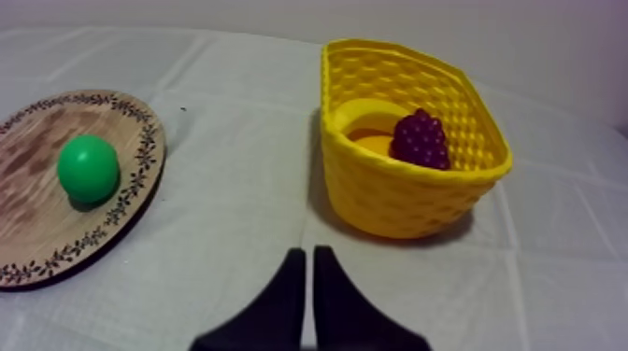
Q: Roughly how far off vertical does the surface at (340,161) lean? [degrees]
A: 13
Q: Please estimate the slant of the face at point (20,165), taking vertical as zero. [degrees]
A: 89
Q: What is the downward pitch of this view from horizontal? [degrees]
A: 45
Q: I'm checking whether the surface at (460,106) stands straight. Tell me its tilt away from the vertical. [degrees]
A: 14
